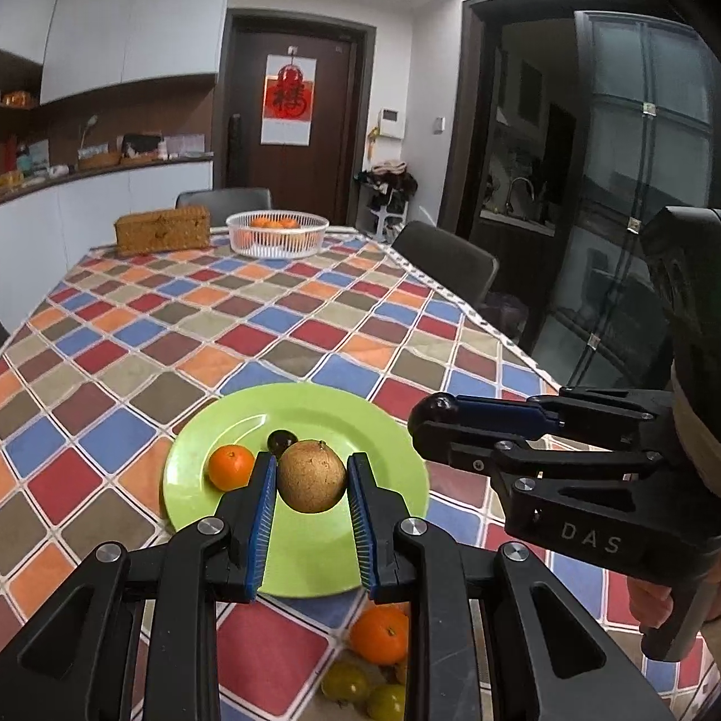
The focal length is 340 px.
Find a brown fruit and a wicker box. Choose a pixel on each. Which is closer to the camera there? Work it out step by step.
Brown fruit: pixel (310, 470), depth ≈ 11.4 cm
Wicker box: pixel (177, 228), depth ≈ 77.7 cm
Comparison: 11.4 < 77.7
Closer to the camera: brown fruit
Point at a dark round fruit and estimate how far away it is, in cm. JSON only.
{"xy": [437, 407], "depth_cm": 15.5}
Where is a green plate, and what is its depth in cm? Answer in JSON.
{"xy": [310, 561], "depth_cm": 21.6}
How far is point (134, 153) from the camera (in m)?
1.453
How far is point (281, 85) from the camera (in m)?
1.668
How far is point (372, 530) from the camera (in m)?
0.083
